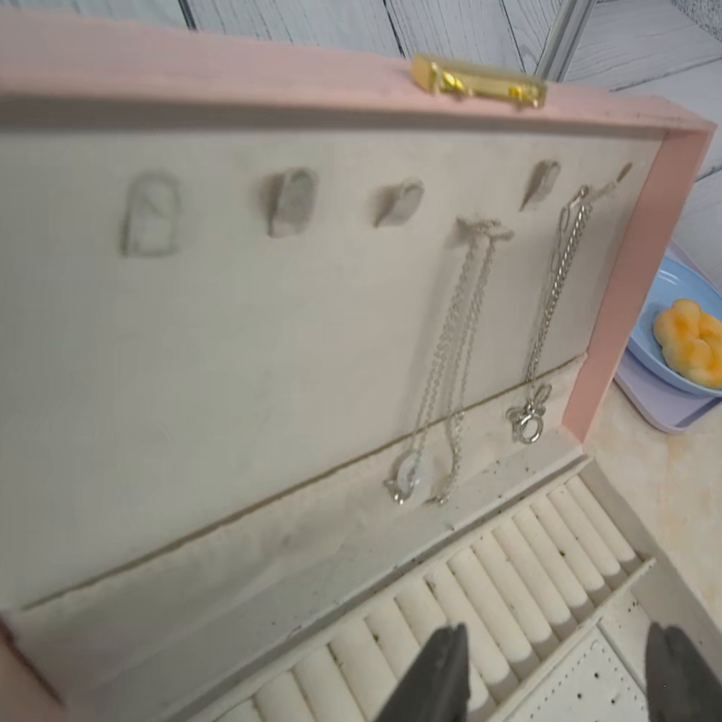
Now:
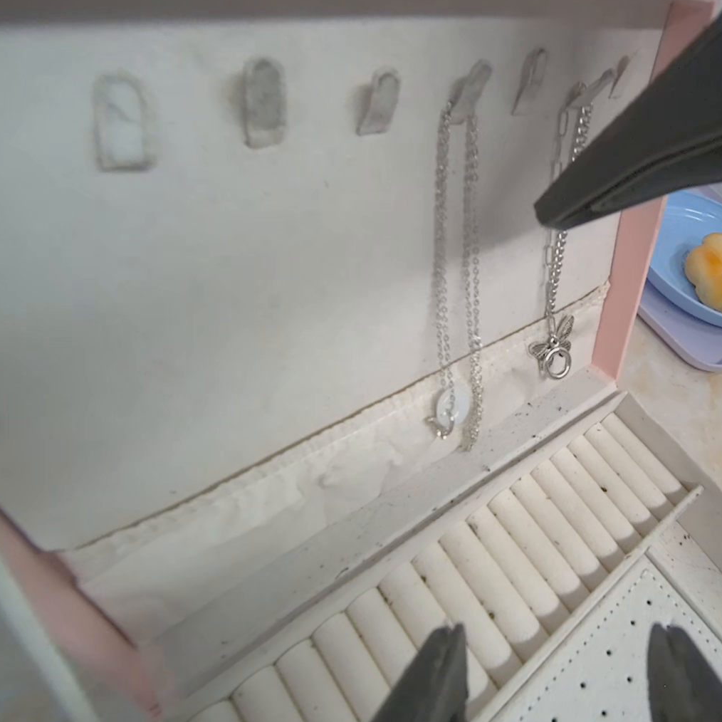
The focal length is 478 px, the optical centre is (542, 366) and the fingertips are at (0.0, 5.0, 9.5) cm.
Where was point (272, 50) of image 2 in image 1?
[309, 160]
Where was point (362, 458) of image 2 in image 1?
[329, 517]
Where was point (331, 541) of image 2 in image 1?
[285, 596]
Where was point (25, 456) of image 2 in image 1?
out of view
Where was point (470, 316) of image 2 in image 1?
[456, 386]
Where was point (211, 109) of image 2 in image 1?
[241, 204]
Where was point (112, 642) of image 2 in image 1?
[39, 700]
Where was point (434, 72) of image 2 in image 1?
[455, 181]
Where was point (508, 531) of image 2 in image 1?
[465, 592]
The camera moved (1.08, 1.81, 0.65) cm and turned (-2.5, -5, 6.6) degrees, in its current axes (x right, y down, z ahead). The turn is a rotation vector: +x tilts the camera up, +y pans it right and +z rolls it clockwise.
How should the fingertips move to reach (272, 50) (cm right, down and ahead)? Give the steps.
Same point in image 1: (309, 160)
Lens distortion: small
Corrected for the turn = (309, 160) rotated by (2.5, 5, -6.6) degrees = (332, 169)
Parallax in y = 169 - 50 = 119 px
Pixels from centre = 169 - 366 = -197 px
Depth = (focal length * move down - pixels from centre * move ahead) / parallax = (478 * 1.81 - (-197) * 0.65) / 119 = (865.18 - (-128.05)) / 119 = 993.23 / 119 = 8.3 cm
Right of the camera: about -4.7 cm
Down from the camera: about -5.2 cm
From the fingertips = (right, down, depth) - fingertips = (-4.7, -5.2, 8.3) - (0.0, 5.0, 9.5) = (-4.7, -10.2, -1.2) cm
Would closing now pinch that exact spot? no
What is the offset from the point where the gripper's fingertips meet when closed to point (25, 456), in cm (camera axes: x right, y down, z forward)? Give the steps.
Same point in image 1: out of view, so can't triangulate
Depth: about 9.3 cm
Right of the camera: about -10.1 cm
Down from the camera: about 1.6 cm
From the fingertips = (right, down, depth) - fingertips = (-10.1, 1.6, 9.3) - (0.0, 5.0, 9.5) = (-10.1, -3.4, -0.2) cm
Would closing now pinch that exact spot? no
